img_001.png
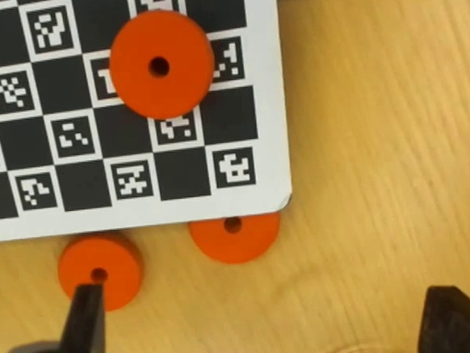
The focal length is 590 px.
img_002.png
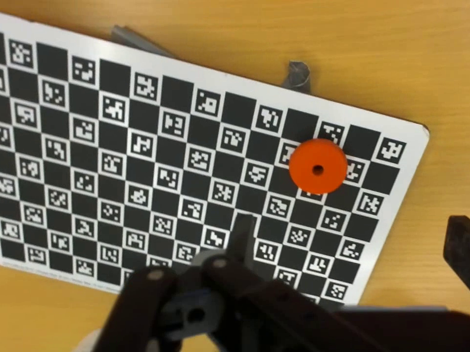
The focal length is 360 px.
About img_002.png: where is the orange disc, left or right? right
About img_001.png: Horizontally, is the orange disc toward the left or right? left
